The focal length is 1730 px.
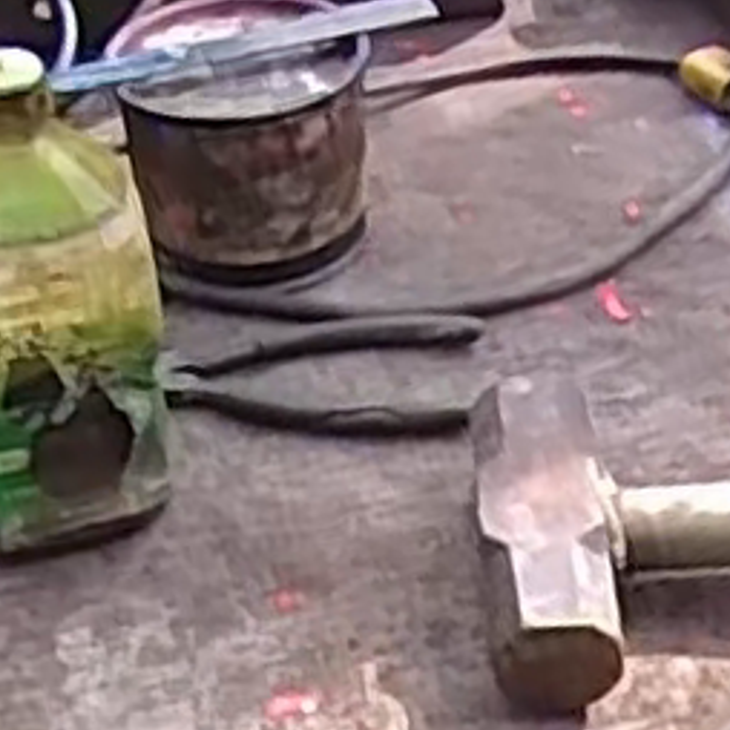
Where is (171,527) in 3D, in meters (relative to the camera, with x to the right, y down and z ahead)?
(-0.082, 0.068, 0.731)

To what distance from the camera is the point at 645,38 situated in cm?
100.1

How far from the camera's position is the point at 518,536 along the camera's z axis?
647mm

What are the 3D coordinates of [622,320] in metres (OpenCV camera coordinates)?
(0.121, -0.021, 0.812)

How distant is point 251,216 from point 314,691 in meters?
0.247

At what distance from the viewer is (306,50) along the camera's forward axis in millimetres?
826

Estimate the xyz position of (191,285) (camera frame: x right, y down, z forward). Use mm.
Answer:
(-85, -39, 846)

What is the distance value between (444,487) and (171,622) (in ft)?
0.427

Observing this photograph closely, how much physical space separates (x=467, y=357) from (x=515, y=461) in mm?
128

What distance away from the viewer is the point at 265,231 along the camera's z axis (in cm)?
81.9

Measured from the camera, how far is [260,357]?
2.652ft

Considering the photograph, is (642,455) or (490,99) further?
(490,99)

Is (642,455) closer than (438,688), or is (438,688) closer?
(438,688)

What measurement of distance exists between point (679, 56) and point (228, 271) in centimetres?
31.3

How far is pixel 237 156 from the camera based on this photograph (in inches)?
30.87

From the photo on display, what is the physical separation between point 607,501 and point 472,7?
43.3cm

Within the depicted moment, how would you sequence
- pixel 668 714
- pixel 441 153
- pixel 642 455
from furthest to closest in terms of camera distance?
1. pixel 441 153
2. pixel 642 455
3. pixel 668 714

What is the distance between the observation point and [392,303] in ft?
2.719

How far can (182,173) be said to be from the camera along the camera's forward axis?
0.801m

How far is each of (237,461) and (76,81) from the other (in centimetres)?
19.1

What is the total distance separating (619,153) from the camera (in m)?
0.920

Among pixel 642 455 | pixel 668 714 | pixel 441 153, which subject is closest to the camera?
pixel 668 714

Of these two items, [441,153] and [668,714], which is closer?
[668,714]
